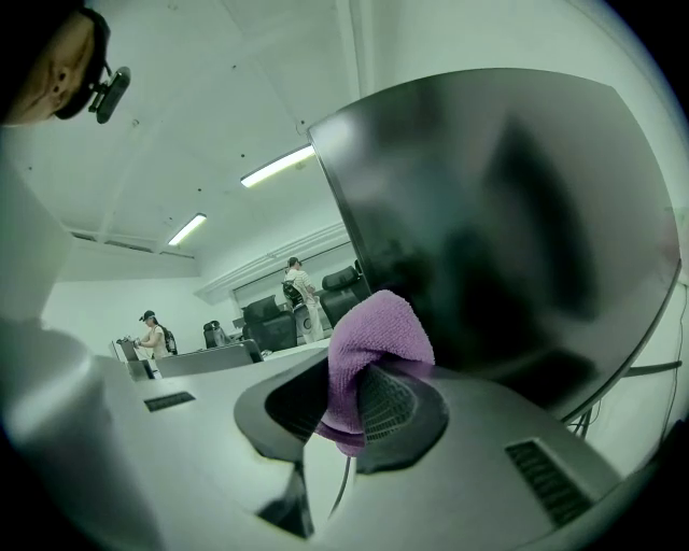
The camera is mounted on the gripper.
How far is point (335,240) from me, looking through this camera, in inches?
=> 144.7
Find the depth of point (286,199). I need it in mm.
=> 3529
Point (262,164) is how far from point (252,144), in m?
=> 0.458
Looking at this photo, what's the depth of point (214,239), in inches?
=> 152.0
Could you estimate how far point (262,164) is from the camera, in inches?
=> 95.8
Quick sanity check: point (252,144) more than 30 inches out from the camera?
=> yes
